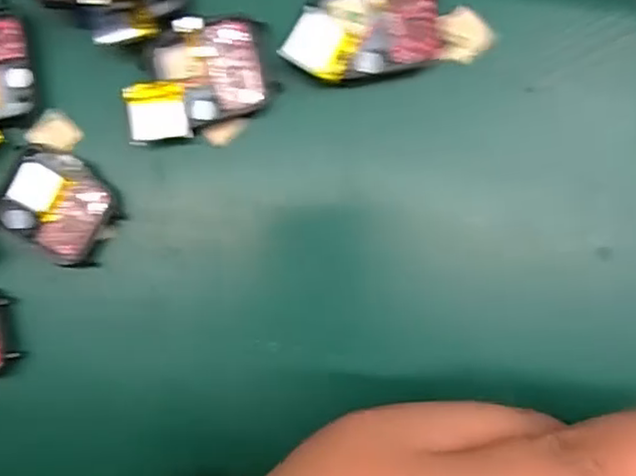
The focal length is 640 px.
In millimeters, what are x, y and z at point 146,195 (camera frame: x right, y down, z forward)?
(-71, -17, 256)

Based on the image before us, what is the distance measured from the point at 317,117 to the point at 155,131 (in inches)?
2.61

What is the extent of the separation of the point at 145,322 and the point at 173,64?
0.336 ft

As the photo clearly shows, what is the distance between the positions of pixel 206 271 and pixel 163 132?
2.35 inches

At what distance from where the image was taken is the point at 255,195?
0.27 m

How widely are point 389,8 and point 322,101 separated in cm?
4.0

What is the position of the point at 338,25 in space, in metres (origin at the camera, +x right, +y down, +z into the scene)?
(0.005, -0.075, 0.244)

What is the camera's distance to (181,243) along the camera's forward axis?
0.852ft

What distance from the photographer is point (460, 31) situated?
25.9 centimetres

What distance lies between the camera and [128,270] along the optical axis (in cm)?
25.4

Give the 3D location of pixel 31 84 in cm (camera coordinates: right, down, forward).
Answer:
(-11.4, -6.0, 24.6)

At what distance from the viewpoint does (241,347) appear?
0.27 meters

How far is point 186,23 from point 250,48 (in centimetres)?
2.5

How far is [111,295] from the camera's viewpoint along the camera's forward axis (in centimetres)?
25.2

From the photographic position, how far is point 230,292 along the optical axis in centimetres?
26.7

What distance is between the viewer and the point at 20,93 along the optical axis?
0.24m

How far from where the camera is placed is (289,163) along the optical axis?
26.9 cm

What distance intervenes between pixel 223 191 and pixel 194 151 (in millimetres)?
20
